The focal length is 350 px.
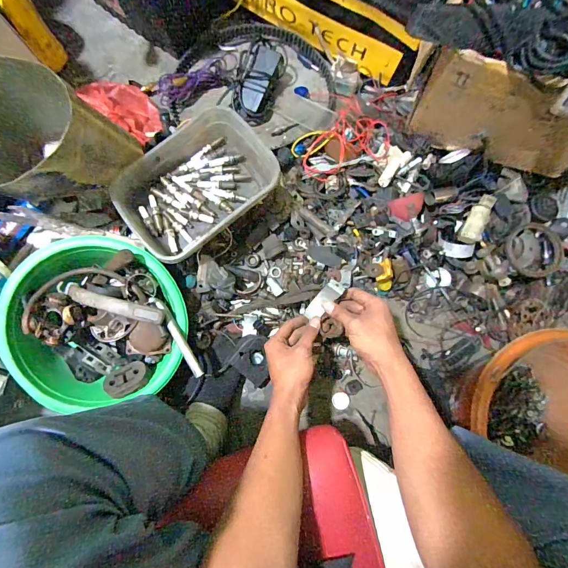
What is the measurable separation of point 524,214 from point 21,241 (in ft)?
2.933

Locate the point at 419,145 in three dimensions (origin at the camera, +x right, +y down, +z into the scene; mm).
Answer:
(228, -233, 629)

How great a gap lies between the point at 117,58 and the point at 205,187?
0.351 m

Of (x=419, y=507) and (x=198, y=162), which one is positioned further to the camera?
(x=198, y=162)

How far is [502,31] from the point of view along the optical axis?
45.5 cm

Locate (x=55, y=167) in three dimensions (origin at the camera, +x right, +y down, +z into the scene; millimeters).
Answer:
(-289, -147, 427)

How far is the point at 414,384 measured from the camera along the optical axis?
1.421 ft

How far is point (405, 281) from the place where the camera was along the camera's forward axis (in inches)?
26.08

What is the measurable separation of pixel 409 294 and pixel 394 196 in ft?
0.582

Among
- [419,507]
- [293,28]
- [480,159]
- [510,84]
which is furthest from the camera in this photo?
[293,28]

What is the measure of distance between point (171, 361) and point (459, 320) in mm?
526

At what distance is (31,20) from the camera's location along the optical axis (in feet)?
1.935

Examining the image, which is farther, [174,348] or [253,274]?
[253,274]

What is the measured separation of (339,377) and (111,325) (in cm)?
40.8

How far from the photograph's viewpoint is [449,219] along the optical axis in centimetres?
65.1

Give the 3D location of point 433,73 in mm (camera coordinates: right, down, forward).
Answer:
(206, -293, 525)

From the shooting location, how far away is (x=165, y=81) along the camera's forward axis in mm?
660

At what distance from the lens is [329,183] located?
646mm

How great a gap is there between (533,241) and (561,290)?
0.131 metres

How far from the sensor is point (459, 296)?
656 mm

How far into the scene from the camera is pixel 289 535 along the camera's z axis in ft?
1.105

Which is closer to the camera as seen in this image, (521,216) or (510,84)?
(510,84)

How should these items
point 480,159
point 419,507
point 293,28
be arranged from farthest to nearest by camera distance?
point 293,28 → point 480,159 → point 419,507
